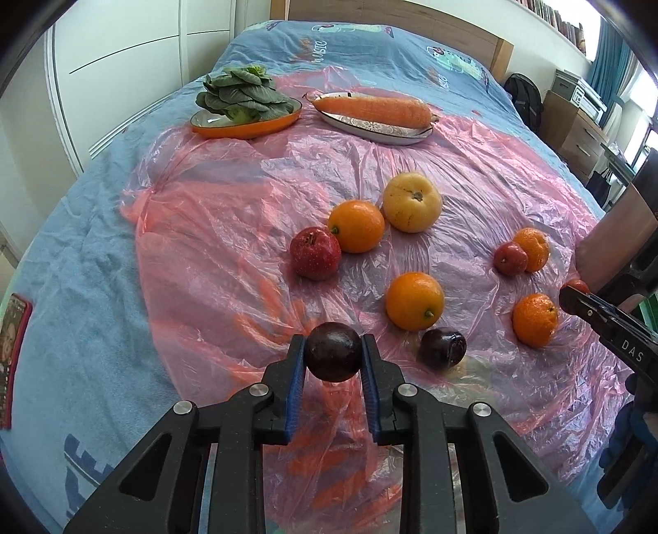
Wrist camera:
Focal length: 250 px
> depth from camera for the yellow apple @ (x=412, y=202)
approx. 18.6 centimeters
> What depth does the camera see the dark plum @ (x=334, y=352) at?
approx. 10.0 centimeters
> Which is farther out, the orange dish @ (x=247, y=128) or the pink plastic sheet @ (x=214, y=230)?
the orange dish
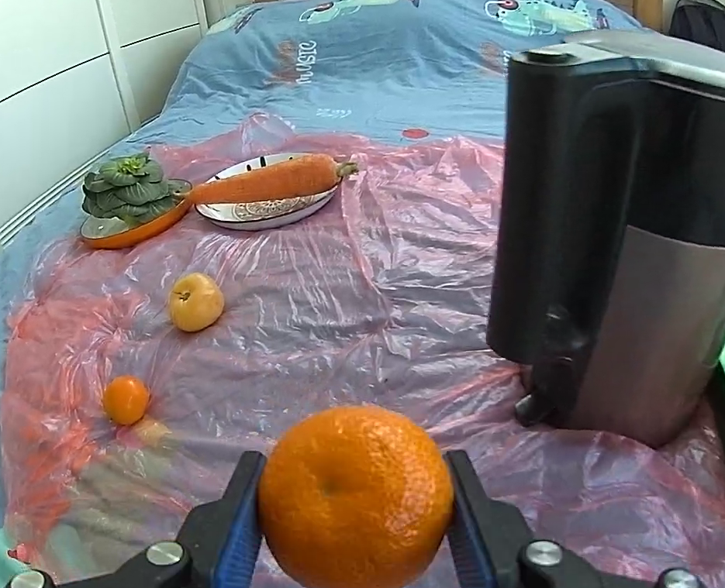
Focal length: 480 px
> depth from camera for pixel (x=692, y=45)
approx. 19.9 centimeters
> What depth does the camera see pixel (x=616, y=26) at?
approx. 109.1 centimeters
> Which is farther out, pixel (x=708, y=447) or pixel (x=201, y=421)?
pixel (x=201, y=421)
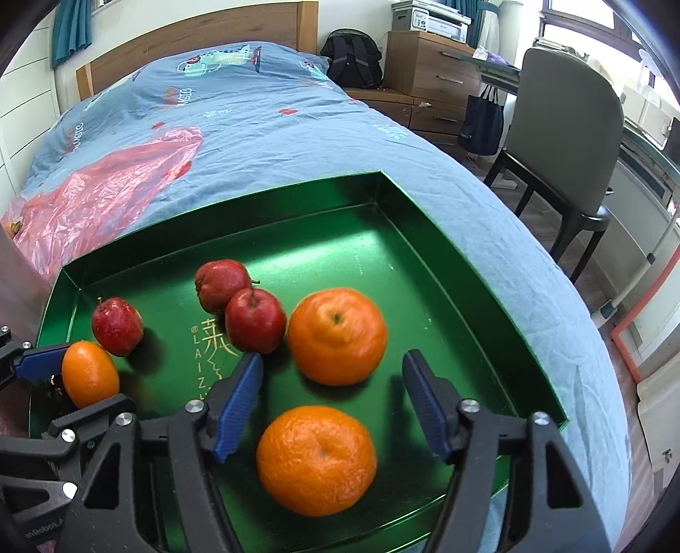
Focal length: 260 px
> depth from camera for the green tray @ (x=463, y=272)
approx. 13.8 centimeters
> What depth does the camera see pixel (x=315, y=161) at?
approx. 27.1 centimeters
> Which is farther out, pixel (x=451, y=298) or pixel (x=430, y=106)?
pixel (x=430, y=106)
